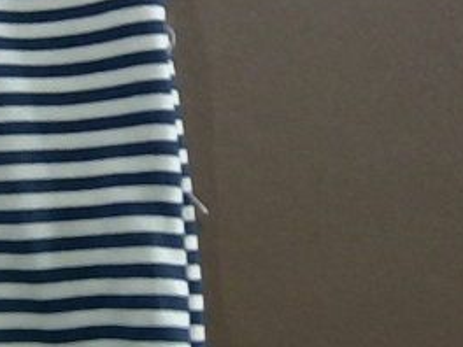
Please report the distance between the lens and the point at 198,123. Use cm. Roughly is fine. -> 18
How far off is the point at 221,97 from whoever took this picture? Use cm. Roughly is fine. -> 18
How far off is the point at 322,291 from the point at 206,211? Use cm. Roughly is fine. -> 3
